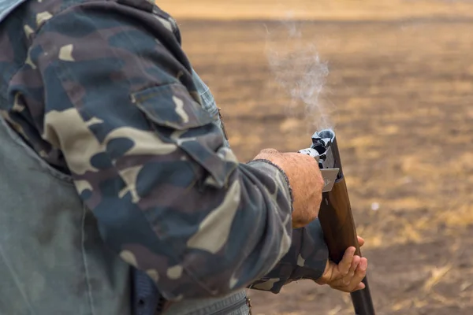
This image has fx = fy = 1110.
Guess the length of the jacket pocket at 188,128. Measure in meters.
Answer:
0.17 metres
